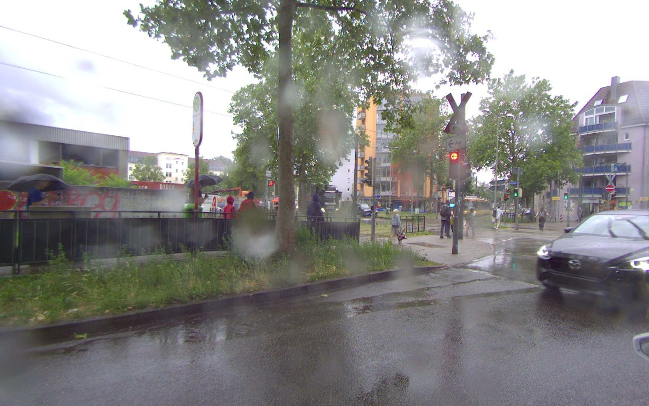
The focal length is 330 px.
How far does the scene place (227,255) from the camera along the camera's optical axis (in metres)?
7.62

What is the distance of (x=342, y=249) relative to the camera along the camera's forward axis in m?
8.13

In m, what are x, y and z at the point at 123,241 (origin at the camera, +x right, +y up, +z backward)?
(-3.90, -0.67, -6.39)

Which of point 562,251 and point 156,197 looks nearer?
point 562,251

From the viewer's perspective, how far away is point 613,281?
17.7 feet

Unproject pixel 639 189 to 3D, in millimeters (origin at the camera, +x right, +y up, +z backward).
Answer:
(39166, 1960, -41729)

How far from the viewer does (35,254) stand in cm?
557

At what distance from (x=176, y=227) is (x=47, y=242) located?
2132mm

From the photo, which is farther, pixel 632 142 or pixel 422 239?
pixel 632 142

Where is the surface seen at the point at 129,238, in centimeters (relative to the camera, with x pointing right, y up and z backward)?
(-388, -61, -654)

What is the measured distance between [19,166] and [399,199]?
197 feet

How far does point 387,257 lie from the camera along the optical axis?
8135mm

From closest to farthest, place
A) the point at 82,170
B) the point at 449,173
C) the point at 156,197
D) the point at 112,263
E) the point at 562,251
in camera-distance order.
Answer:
the point at 112,263, the point at 562,251, the point at 449,173, the point at 82,170, the point at 156,197

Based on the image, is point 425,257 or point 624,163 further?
point 624,163

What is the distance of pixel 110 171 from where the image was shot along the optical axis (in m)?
16.8

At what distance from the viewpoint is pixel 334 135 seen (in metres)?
32.7

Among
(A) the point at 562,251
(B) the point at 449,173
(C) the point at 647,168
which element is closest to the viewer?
(A) the point at 562,251

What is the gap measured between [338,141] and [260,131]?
7.81 m

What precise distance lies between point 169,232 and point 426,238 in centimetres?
1076

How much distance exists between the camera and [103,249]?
6169mm

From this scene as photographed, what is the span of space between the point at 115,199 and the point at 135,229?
11313 mm

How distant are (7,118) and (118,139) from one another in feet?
16.2

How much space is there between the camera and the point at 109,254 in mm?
6166
